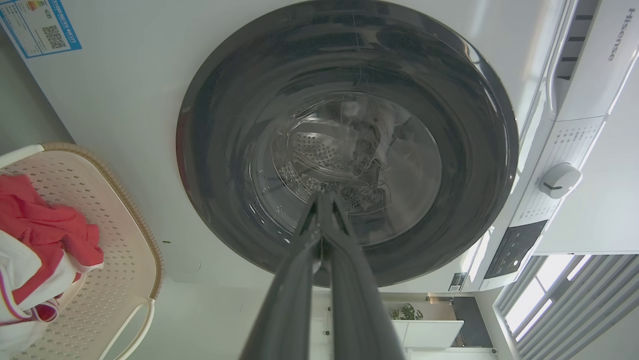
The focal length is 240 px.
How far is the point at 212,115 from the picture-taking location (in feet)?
1.043

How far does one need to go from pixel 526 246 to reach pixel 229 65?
591mm

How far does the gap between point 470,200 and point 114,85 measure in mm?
533

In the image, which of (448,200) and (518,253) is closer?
(448,200)

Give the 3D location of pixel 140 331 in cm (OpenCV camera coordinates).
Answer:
(-30.3, 23.7, 39.3)

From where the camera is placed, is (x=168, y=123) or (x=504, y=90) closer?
(x=504, y=90)

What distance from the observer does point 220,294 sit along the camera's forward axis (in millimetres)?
932

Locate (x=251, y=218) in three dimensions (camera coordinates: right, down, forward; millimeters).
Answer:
(-123, 49, 438)

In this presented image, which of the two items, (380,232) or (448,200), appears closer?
(448,200)

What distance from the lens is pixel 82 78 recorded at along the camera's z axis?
32.5cm

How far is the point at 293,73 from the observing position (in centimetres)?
29.2

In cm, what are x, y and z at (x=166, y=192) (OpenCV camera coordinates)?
(-27.8, 0.3, 43.5)

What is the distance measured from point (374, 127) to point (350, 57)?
11.4cm

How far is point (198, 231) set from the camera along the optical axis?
0.489m

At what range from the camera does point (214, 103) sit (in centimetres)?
30.7

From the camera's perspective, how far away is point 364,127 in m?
0.365

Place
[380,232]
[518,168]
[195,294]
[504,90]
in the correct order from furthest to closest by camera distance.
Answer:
[195,294], [380,232], [518,168], [504,90]

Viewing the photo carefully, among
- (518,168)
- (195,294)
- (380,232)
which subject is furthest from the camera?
(195,294)

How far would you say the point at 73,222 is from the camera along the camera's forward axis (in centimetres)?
35.2

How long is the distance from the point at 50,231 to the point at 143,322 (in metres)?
0.202

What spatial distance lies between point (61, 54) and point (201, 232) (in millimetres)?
345

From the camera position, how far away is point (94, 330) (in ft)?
1.199

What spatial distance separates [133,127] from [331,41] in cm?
32.1
